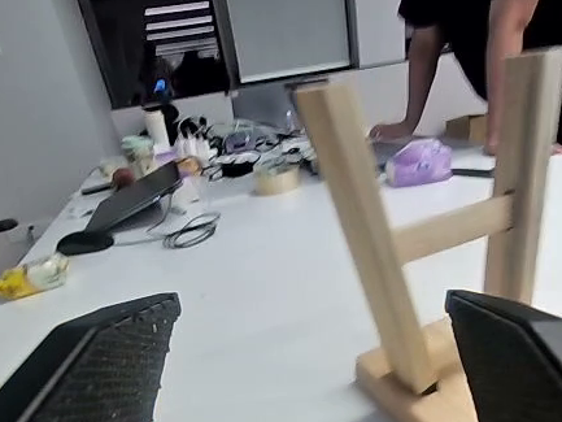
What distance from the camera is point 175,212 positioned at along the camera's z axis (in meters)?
0.929

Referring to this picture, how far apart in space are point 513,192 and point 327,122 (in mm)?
166

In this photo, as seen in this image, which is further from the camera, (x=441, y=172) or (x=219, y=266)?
(x=441, y=172)

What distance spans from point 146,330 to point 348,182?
171 millimetres

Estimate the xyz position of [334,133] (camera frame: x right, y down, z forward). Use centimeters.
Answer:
(3.0, -4.2, 22.5)

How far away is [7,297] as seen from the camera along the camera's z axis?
60.9 cm

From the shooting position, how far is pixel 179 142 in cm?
150.6

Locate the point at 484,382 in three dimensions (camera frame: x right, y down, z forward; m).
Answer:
(0.042, 0.035, 0.074)

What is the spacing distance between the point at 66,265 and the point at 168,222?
9.74 inches

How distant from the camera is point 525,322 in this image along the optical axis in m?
0.066

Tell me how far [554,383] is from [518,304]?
0.025m

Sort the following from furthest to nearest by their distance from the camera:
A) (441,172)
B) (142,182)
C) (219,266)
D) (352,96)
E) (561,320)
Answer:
(142,182), (441,172), (219,266), (352,96), (561,320)

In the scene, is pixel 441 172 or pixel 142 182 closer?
pixel 441 172

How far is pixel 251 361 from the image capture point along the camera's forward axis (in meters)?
0.365

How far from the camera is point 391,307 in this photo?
24.8 centimetres

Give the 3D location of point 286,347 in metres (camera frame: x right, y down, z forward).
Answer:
(0.005, 0.136, 0.378)

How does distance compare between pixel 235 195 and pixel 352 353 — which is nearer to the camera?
pixel 352 353

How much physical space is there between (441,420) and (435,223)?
133mm

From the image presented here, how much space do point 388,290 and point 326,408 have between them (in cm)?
12.2

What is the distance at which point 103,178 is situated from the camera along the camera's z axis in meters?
1.432

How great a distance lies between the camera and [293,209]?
81.4 cm

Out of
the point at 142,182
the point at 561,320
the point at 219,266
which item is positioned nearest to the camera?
the point at 561,320

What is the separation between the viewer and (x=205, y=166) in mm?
1334
